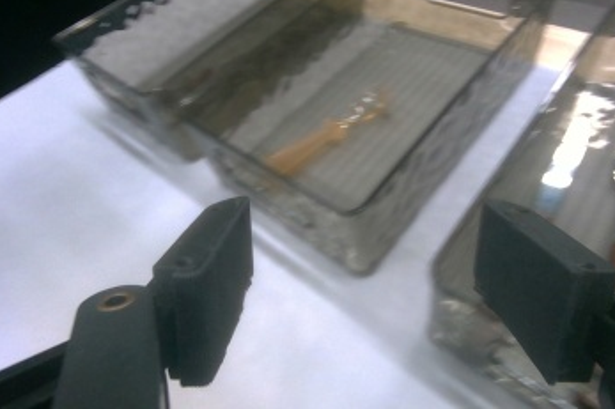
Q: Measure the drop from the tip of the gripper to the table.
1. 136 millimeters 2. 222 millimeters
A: 1
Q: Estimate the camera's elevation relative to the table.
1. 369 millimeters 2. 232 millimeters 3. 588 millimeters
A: 2
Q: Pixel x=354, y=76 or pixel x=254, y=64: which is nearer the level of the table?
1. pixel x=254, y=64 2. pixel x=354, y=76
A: 2
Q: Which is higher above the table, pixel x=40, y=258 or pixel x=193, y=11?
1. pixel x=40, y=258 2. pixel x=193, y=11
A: 2
